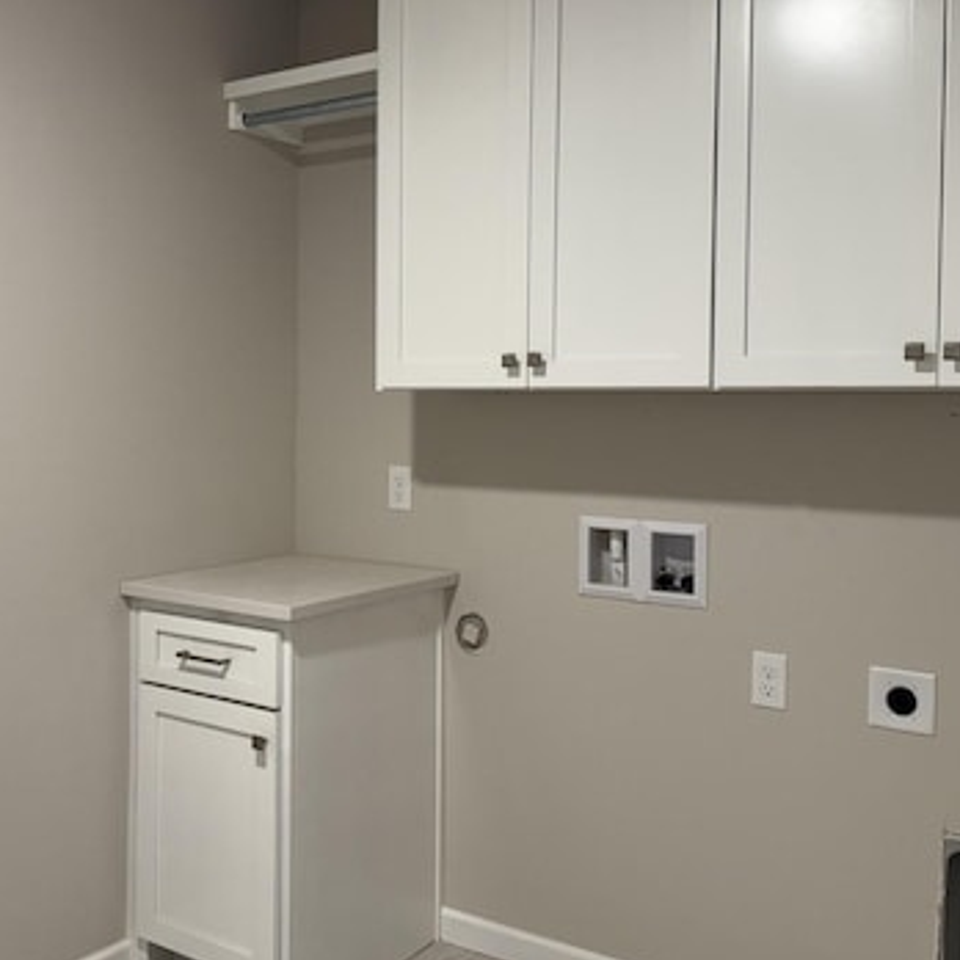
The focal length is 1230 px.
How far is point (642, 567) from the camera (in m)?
2.758
